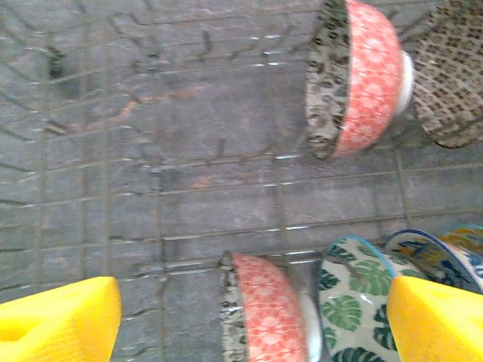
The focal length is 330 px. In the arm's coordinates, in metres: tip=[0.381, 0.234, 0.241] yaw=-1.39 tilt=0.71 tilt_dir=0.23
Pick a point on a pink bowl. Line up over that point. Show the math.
Pink bowl: at (359, 74)
Spot straight below the gripper: (261, 271)
Gap right in the picture ~ 0.058 m
Gap up in the picture ~ 0.110 m
Picture right, in the arm's axes = (cos(yaw), sin(yaw)) = (cos(-1.39), sin(-1.39)) = (0.180, -0.984)
Picture up, in the arm's axes = (-sin(yaw), cos(yaw)) = (0.984, 0.180)
Move = gap right * picture right + gap up * picture up = 0.058 * (0.180, -0.984) + 0.110 * (0.984, 0.180) = (0.119, -0.037) m
New position = tip + move = (0.381, 0.234) + (0.119, -0.037) = (0.500, 0.197) m
Distance to move = sqrt(0.119**2 + (-0.037)**2) = 0.125 m
Already lined up (within 0.02 m)? 0.125 >= 0.02, so no
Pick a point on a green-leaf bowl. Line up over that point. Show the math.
Green-leaf bowl: at (351, 306)
Spot straight below the gripper: (261, 271)
Gap right in the picture ~ 0.074 m
Gap up in the picture ~ -0.033 m
Picture right, in the arm's axes = (cos(yaw), sin(yaw)) = (cos(-1.39), sin(-1.39)) = (0.180, -0.984)
Picture up, in the arm's axes = (-sin(yaw), cos(yaw)) = (0.984, 0.180)
Move = gap right * picture right + gap up * picture up = 0.074 * (0.180, -0.984) + (-0.033) * (0.984, 0.180) = (-0.019, -0.079) m
New position = tip + move = (0.381, 0.234) + (-0.019, -0.079) = (0.362, 0.155) m
Distance to move = sqrt((-0.019)**2 + (-0.079)**2) = 0.081 m
Already lined up (within 0.02 m)? 0.081 >= 0.02, so no
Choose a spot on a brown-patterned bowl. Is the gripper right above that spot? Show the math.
Brown-patterned bowl: at (473, 66)
Spot straight below the gripper: (261, 271)
Gap right in the picture ~ 0.183 m
Gap up in the picture ~ 0.167 m
Picture right, in the arm's axes = (cos(yaw), sin(yaw)) = (cos(-1.39), sin(-1.39)) = (0.180, -0.984)
Picture up, in the arm's axes = (-sin(yaw), cos(yaw)) = (0.984, 0.180)
Move = gap right * picture right + gap up * picture up = 0.183 * (0.180, -0.984) + 0.167 * (0.984, 0.180) = (0.197, -0.150) m
New position = tip + move = (0.381, 0.234) + (0.197, -0.150) = (0.578, 0.084) m
Distance to move = sqrt(0.197**2 + (-0.150)**2) = 0.248 m
Lined up (within 0.02 m)? 0.248 >= 0.02, so no
